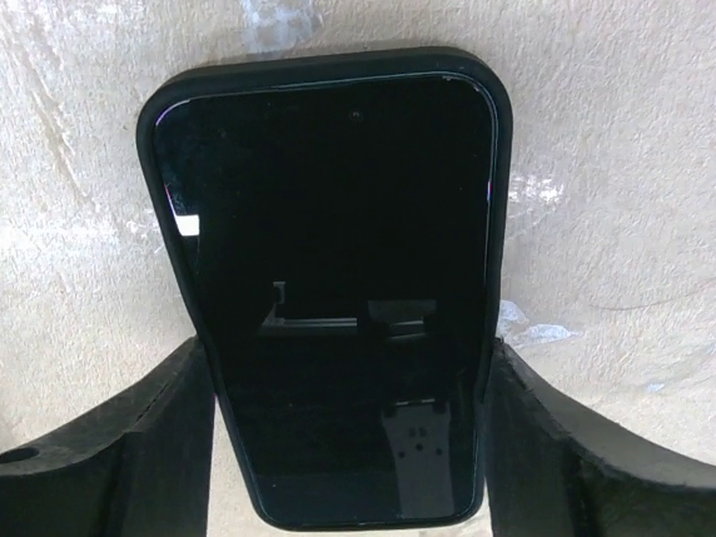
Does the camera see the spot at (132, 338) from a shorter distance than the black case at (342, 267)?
nope
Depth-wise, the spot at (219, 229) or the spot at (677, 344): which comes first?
spot at (219, 229)
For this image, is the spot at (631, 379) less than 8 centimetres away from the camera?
nope
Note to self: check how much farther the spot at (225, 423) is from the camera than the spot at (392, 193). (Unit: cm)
3.8
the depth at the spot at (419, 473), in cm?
16.3
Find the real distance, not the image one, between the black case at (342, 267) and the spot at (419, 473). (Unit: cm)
7.6
